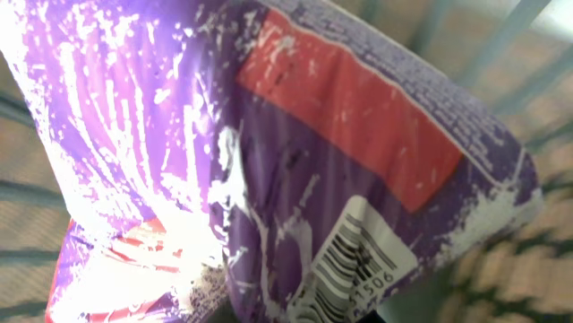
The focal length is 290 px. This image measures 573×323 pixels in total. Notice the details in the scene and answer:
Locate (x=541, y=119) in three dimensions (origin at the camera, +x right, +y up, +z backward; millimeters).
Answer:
(257, 43, -292)

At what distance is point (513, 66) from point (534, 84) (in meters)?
0.028

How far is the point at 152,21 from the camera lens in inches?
2.50

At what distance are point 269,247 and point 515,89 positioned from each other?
14.04 inches

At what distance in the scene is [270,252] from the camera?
62mm

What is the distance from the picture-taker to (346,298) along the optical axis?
6.2 cm

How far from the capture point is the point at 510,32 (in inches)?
12.69

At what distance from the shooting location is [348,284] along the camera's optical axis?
0.202 ft

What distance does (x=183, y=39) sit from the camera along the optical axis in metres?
0.063

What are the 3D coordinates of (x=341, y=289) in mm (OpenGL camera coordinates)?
(11, -27, -62)

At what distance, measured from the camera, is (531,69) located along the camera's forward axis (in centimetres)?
30.9

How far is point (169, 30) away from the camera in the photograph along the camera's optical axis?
0.208ft

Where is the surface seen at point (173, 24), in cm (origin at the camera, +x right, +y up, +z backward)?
(-2.5, 3.0, -6.3)

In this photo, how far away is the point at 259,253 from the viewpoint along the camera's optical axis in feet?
0.202
